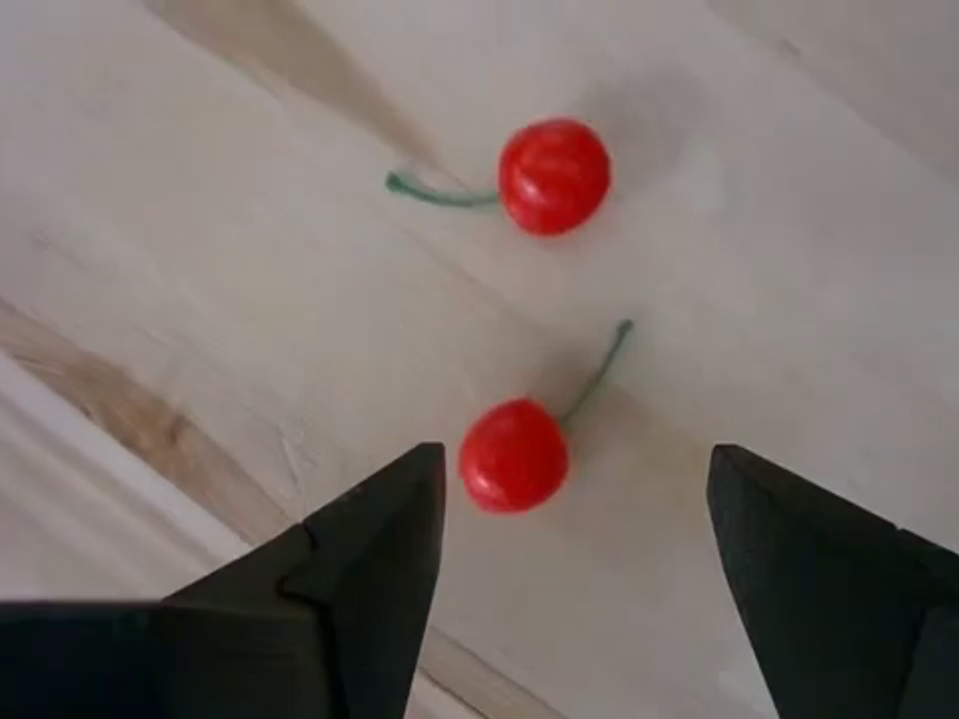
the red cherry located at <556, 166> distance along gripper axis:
4.9 centimeters.
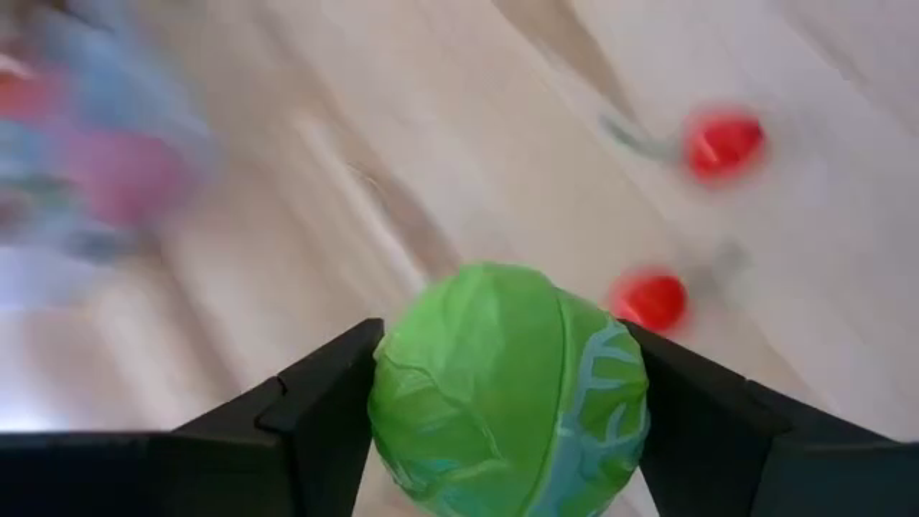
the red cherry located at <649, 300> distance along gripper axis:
4.5 centimeters.
